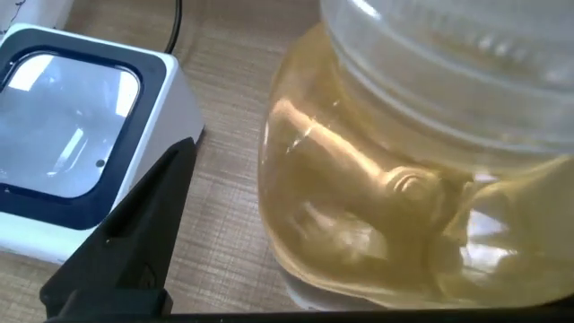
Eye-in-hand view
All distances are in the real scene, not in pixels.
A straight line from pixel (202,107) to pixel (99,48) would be 7.8 cm long.
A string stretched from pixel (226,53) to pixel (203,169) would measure 10.6 cm.
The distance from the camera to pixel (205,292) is 17.7 cm.
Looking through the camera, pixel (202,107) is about 22.4 cm away.
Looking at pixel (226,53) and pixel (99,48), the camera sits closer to pixel (99,48).
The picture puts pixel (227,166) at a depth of 20.8 cm.
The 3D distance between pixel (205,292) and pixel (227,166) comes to 8.3 cm.
